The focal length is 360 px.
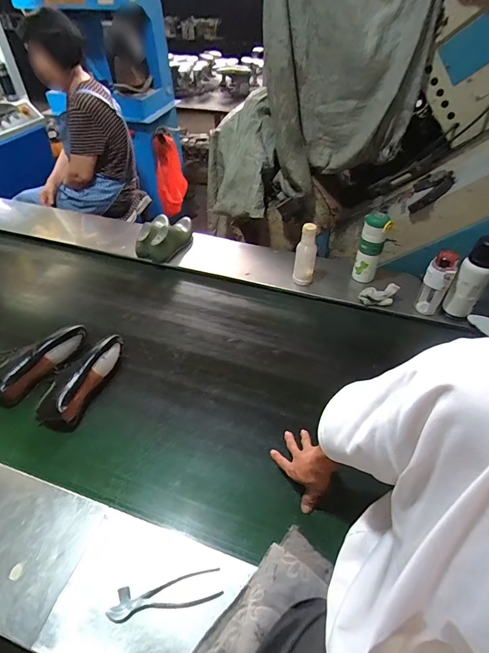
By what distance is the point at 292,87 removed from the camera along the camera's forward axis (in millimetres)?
1159

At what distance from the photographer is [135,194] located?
1.892 meters

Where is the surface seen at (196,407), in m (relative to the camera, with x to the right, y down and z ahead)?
(-0.122, 0.205, 0.913)

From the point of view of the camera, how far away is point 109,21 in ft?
6.021

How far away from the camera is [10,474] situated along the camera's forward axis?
76.3cm

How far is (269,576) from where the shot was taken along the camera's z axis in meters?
0.586

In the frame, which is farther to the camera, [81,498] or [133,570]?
[81,498]

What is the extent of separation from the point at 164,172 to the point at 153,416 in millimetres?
1897

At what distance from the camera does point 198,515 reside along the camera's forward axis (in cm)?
73.7

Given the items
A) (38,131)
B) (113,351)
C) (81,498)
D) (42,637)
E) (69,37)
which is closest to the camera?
(42,637)

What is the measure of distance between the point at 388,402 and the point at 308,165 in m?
1.245

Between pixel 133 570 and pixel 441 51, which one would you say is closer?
pixel 133 570

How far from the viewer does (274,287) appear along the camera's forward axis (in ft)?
4.002

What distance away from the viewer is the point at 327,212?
1.491 m

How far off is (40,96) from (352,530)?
9.219 feet

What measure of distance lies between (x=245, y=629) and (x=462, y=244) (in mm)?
1204

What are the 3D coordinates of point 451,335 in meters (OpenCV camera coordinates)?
(0.617, 0.027, 1.077)

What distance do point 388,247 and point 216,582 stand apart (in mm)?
1150

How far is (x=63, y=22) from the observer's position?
1.378 m

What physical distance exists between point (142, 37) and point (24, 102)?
0.803 metres

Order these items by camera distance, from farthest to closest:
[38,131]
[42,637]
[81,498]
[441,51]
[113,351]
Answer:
[38,131], [441,51], [113,351], [81,498], [42,637]

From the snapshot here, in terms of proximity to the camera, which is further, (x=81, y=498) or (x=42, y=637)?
(x=81, y=498)

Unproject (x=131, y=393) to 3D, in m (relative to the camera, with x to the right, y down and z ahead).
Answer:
(-0.298, 0.176, 0.951)
